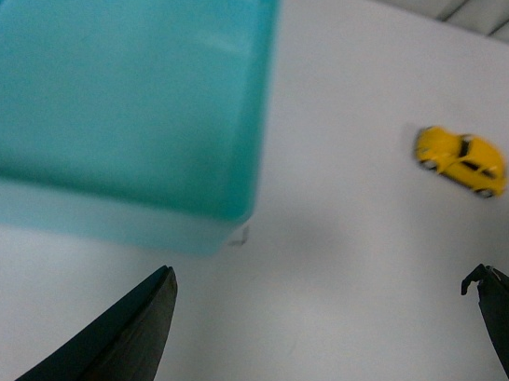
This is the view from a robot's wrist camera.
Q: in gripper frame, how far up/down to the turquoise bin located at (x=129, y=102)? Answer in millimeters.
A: down 27 mm
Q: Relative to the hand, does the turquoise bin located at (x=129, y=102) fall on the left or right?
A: left
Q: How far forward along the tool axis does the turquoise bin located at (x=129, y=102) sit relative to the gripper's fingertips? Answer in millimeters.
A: 247 mm
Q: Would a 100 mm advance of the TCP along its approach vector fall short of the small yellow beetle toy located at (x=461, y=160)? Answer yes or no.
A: yes
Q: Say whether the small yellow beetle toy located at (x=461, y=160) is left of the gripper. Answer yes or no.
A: no
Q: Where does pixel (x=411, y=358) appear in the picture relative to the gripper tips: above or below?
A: below
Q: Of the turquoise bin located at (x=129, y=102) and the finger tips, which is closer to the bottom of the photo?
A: the finger tips
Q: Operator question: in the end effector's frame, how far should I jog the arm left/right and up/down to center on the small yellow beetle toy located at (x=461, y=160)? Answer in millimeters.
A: right 168 mm, down 91 mm
